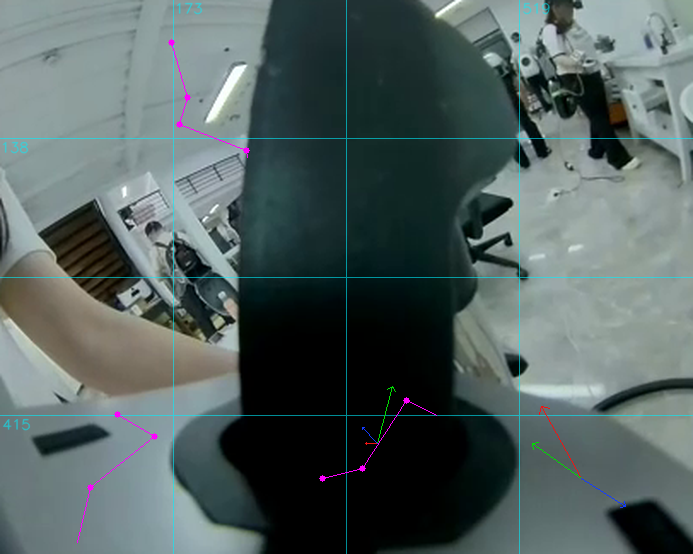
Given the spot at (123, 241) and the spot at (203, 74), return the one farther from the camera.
spot at (123, 241)
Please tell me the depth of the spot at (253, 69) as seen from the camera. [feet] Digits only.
8.7
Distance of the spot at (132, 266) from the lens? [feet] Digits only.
11.1
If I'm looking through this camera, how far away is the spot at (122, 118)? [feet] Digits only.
6.5
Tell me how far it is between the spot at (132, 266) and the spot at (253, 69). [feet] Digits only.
11.3
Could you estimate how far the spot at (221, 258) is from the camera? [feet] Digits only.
12.6
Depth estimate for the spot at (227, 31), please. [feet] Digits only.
5.6
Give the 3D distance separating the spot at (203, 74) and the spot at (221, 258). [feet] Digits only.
8.6
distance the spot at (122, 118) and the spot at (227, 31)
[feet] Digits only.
5.0
